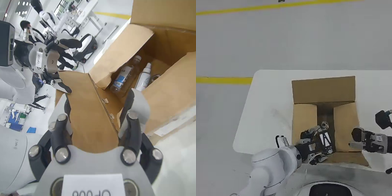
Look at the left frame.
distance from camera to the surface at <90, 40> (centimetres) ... 196
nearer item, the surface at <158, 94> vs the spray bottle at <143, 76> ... surface at <158, 94>
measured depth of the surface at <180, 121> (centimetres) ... 17
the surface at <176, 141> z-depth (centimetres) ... 22
